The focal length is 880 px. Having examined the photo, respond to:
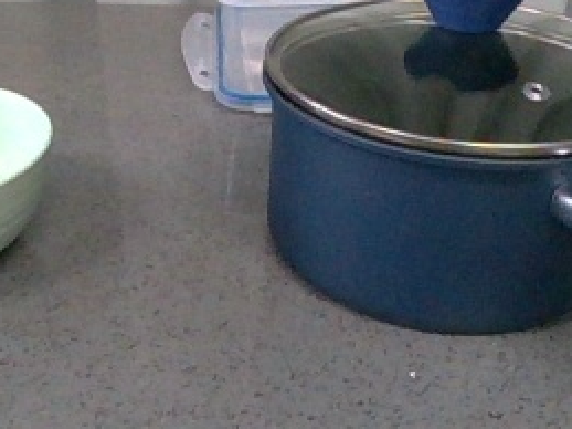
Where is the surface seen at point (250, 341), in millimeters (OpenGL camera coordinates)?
(-15, -52, -362)

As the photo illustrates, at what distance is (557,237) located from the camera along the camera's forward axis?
0.350m

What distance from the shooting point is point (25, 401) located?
322 mm

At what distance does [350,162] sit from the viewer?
346 mm

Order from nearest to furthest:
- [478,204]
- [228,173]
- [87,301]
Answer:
[478,204]
[87,301]
[228,173]

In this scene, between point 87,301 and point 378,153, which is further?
point 87,301

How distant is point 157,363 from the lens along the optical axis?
34.6 cm

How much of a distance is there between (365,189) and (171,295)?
0.331 feet

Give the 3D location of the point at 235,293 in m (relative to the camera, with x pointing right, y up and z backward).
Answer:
(-0.023, -0.035, -0.391)

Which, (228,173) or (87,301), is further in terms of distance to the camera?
(228,173)

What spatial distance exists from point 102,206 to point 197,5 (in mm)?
344

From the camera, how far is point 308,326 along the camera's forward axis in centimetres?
37.4

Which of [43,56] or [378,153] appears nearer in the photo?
[378,153]

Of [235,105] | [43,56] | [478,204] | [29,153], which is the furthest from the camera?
[43,56]

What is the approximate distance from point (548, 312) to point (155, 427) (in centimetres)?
17.1

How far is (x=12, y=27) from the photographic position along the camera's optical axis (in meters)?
0.686

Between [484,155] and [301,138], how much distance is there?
0.250ft

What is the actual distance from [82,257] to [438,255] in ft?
0.542

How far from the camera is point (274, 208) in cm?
41.3

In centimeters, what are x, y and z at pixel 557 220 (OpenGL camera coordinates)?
(10.2, -0.2, -34.4)

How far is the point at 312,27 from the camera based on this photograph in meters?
0.426

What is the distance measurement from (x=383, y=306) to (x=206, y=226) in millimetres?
109

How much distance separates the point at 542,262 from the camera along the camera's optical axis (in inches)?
13.99
